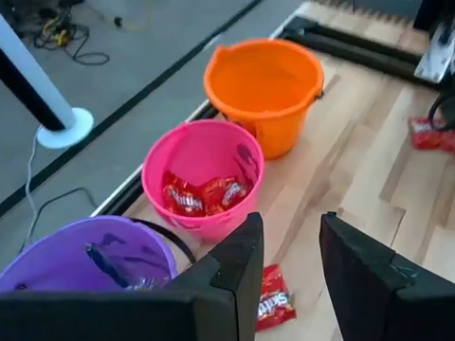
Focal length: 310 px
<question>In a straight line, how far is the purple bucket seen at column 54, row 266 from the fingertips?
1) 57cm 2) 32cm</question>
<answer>2) 32cm</answer>
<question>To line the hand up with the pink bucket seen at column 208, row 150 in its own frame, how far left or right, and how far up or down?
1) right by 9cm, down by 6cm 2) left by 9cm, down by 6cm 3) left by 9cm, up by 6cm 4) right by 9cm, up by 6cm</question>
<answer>2) left by 9cm, down by 6cm</answer>
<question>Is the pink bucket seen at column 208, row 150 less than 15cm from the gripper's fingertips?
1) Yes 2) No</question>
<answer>2) No</answer>
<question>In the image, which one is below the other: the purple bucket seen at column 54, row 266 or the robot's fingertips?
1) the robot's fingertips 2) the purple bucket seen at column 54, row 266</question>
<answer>2) the purple bucket seen at column 54, row 266</answer>
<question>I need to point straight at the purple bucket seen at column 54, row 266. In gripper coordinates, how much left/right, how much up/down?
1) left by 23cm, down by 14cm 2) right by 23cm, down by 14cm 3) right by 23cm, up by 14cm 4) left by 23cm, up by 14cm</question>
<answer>1) left by 23cm, down by 14cm</answer>
